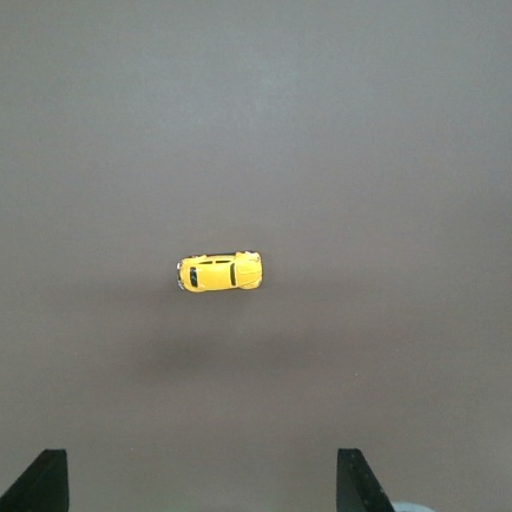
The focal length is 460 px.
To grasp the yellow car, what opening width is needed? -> about 4.4 cm
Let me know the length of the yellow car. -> about 10.6 cm
